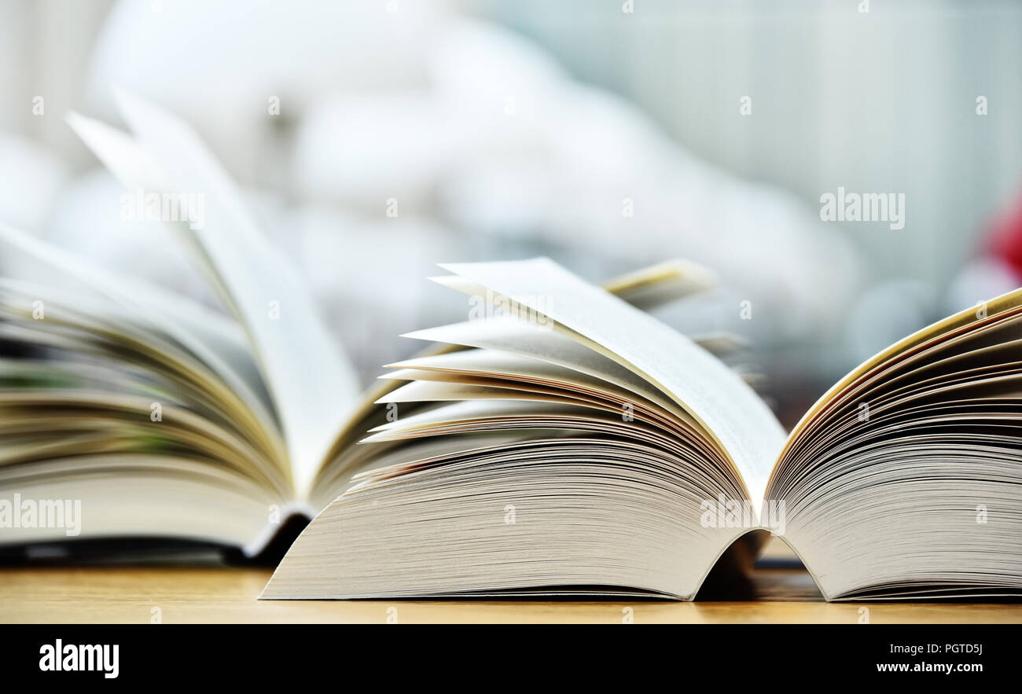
What's the depth of the curled page near (x=646, y=356) in this frame in millimetres? Reply in plain English.
That's 262 millimetres.
How much distance lies between point (x=708, y=166) and the curled page near (x=646, y=356), point to point in millimetres? Reply in plain English.
Approximately 96 millimetres.
camera to point (x=249, y=63) distance pls
Report lengths in millimetres. Reply in plain English.
334 millimetres from the camera.
how far between point (x=249, y=63) and point (x=153, y=339)
Report lengths in millimetres. Reply in plain English.
Somewhere around 100 millimetres.
What's the camera's distance to point (x=795, y=192) in millimetres? Reply in plain English.
329 millimetres or so.
